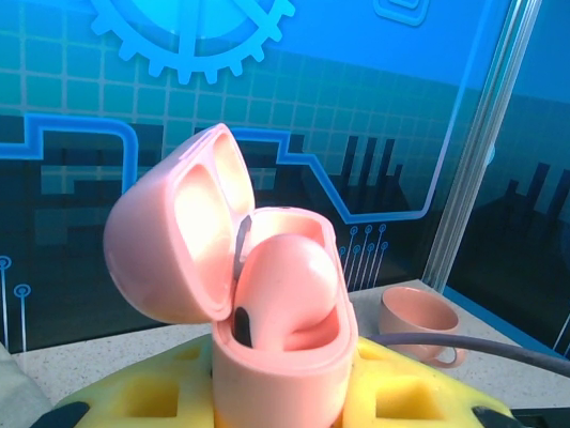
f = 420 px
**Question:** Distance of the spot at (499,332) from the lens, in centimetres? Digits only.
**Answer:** 76.3

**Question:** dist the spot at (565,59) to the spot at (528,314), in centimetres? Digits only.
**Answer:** 45.6

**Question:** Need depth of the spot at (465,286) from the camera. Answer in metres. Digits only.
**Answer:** 0.890

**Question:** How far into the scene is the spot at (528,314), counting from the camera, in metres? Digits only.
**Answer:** 0.785

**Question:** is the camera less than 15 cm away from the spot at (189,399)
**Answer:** Yes

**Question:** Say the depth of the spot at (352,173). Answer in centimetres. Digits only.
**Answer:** 70.6

